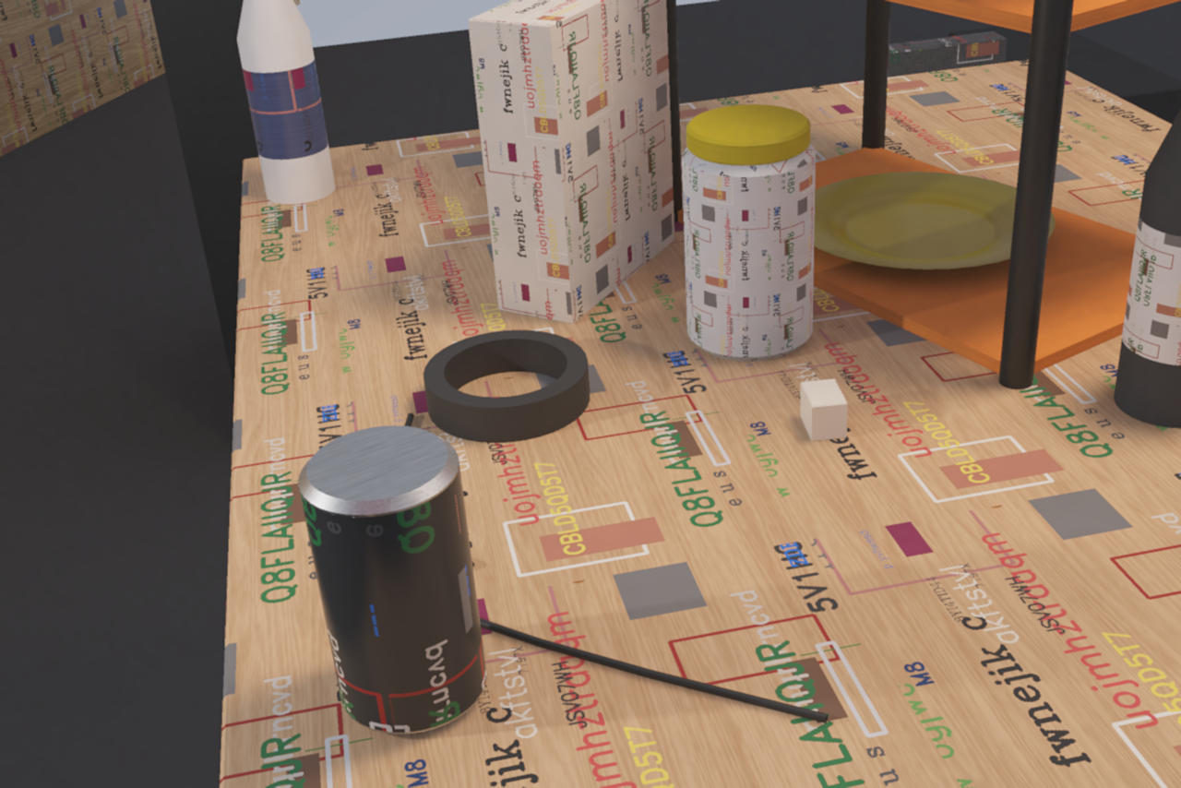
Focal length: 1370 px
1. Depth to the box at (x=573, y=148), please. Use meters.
0.892
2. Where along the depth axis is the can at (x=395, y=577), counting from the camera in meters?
0.549
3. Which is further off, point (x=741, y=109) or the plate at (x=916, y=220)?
plate at (x=916, y=220)
